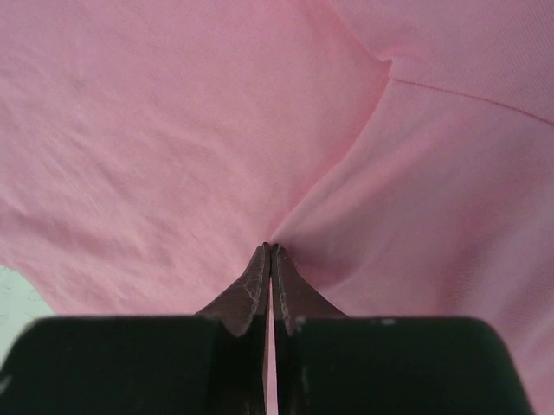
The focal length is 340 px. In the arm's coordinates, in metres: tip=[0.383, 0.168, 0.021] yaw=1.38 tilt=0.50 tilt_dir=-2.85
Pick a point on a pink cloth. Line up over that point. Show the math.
Pink cloth: at (372, 136)
Spot straight below the gripper: (275, 247)
Offset right in the image ~ 0.037 m
Offset up in the image ~ 0.054 m
Image right, in the arm's axes = (cos(yaw), sin(yaw)) = (cos(1.38), sin(1.38)) = (0.190, 0.982)
Image up, in the arm's axes = (-sin(yaw), cos(yaw)) = (-0.982, 0.190)
Move = offset right * image right + offset up * image up = 0.037 * (0.190, 0.982) + 0.054 * (-0.982, 0.190) = (-0.046, 0.047) m
Target = tip + move = (0.383, 0.168) + (-0.046, 0.047) = (0.337, 0.215) m
Length of the move = sqrt((-0.046)**2 + 0.047**2) = 0.066 m
Lined up to begin with (within 0.02 m)? 0.066 >= 0.02, so no
